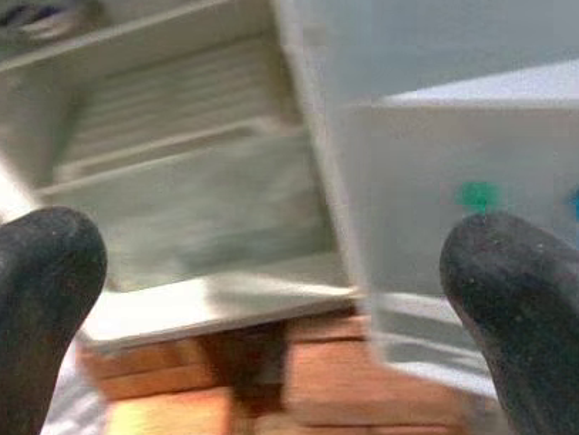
How much distance separates the camera from the bricks at (347, 390)? Report lengths in mm. 762
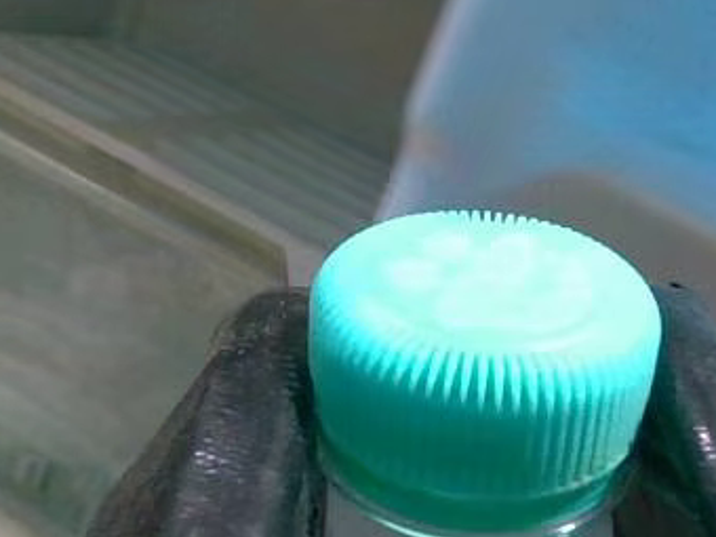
How much distance separates the camera from pixel (668, 363)? Report lengths in mm. 72
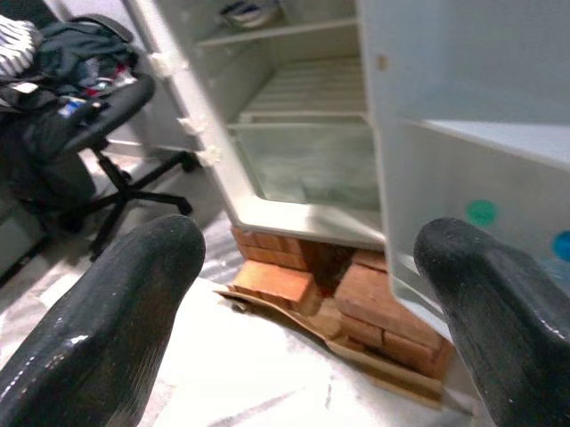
How much distance separates the camera from pixel (297, 188)? Report lengths in mm. 867
